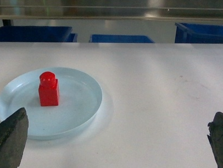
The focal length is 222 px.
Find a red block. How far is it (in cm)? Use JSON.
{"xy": [49, 90], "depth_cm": 36.8}
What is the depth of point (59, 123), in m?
0.355
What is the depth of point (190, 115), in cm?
38.4
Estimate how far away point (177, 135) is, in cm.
34.5
